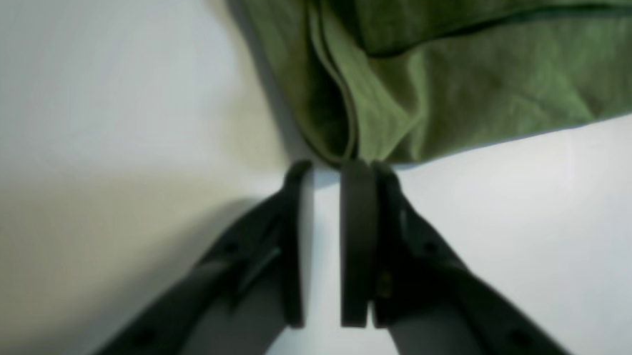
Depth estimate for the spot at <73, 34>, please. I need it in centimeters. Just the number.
15.7

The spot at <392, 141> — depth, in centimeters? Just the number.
13.4

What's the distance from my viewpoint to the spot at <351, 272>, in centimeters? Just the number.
8.9

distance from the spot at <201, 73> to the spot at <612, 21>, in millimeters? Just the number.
154

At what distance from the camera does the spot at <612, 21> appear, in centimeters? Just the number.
14.2

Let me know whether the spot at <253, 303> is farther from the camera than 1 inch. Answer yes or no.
Yes.

